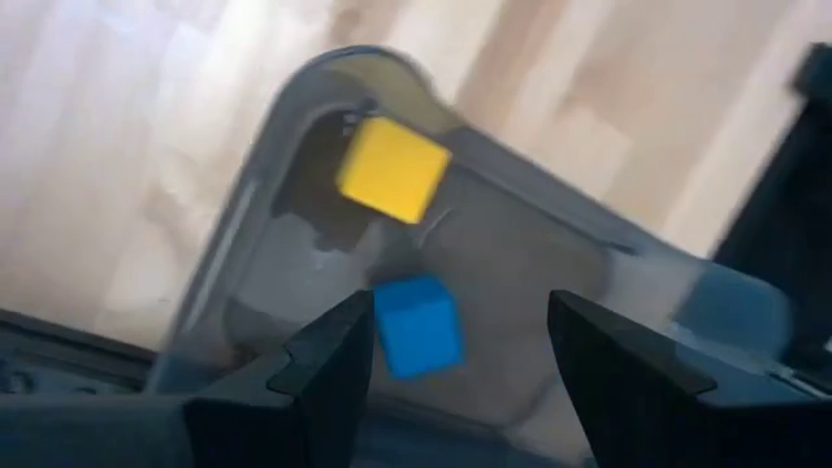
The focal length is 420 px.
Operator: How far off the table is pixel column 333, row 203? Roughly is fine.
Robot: About 0mm
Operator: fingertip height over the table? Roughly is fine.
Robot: About 90mm
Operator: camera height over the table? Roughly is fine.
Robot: About 184mm
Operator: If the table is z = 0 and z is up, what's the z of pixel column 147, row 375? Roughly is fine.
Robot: About 15mm
